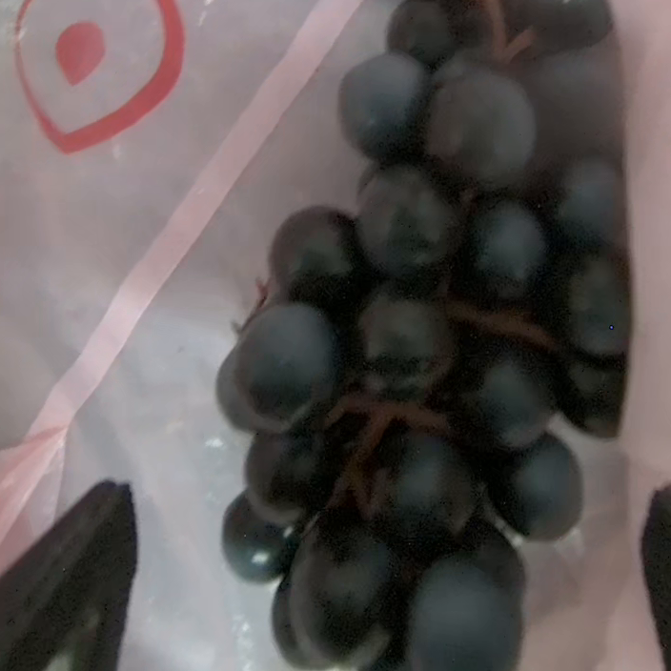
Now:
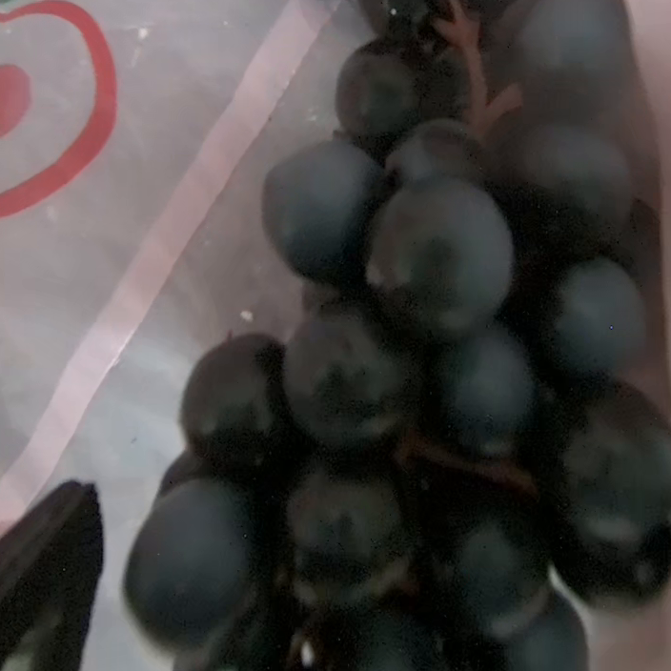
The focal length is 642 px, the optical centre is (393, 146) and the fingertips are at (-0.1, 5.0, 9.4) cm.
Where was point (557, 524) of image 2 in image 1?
[560, 366]
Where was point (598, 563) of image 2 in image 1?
[587, 396]
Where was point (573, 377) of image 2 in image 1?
[574, 241]
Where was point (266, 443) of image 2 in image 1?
[340, 277]
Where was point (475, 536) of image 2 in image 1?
[495, 370]
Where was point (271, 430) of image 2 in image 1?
[344, 267]
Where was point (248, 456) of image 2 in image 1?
[326, 286]
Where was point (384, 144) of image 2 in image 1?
[425, 71]
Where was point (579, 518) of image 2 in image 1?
[580, 340]
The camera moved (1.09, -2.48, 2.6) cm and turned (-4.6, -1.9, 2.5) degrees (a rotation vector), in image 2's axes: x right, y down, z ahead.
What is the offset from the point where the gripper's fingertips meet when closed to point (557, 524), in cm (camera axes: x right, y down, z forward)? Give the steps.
In image 1: (560, 366)
Lens distortion: small
Without the rotation = (560, 366) rotated by (4.6, 1.9, -2.5) degrees = (587, 304)
Parallax in y = 304 - 524 = -220 px
Pixels from centre = 304 - 146 = 158 px
Depth = (focal length * move down - pixels from centre * move ahead) / parallax = (642 * (-2.48) - 158 * 2.6) / (-220) = (-1592.16 - 410.8) / (-220) = -2002.96 / (-220) = 9.1 cm
Right of the camera: about 2.3 cm
Down from the camera: about 5.0 cm
Offset = (right, down, depth) - fingertips = (2.3, 5.0, 9.1) - (-0.1, 5.0, 9.4) = (2.4, 0.0, -0.3) cm
Would the fingertips close on that exact spot? maybe
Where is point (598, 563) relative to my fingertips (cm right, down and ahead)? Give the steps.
In image 1: (587, 396)
Lens distortion: small
Without the rotation = (587, 396) rotated by (4.6, 1.9, -2.5) degrees = (614, 332)
Parallax in y = 332 - 563 = -231 px
Pixels from centre = 332 - 146 = 186 px
Depth = (focal length * move down - pixels from centre * move ahead) / parallax = (642 * (-2.48) - 186 * 2.6) / (-231) = (-1592.16 - 483.6) / (-231) = -2075.76 / (-231) = 9.0 cm
Right of the camera: about 2.9 cm
Down from the camera: about 5.5 cm
Offset = (right, down, depth) - fingertips = (2.9, 5.5, 9.0) - (-0.1, 5.0, 9.4) = (3.0, 0.5, -0.4) cm
Would the fingertips close on that exact spot? maybe
